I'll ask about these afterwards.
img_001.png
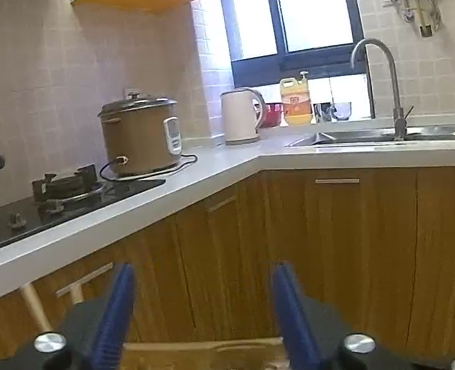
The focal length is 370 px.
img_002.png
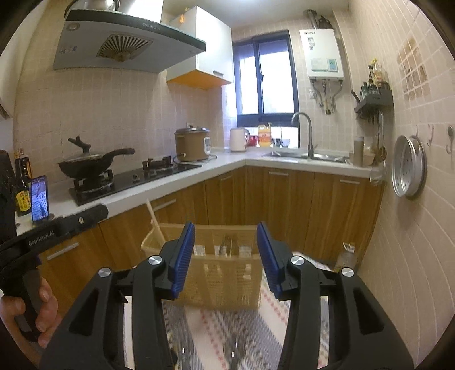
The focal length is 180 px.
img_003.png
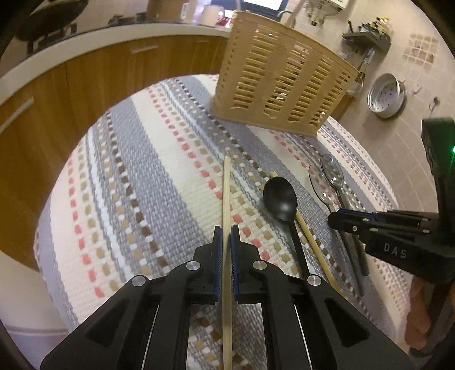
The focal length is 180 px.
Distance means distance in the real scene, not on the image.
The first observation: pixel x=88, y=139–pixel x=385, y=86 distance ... 127 centimetres.
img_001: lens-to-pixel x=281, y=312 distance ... 10 centimetres.
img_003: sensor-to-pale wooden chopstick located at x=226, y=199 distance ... 15 centimetres.
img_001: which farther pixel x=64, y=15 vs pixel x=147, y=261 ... Pixel x=64, y=15.
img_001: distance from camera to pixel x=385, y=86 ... 150 centimetres.
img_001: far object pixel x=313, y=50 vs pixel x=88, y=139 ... Pixel x=313, y=50.
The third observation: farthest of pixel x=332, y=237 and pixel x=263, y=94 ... Pixel x=263, y=94.
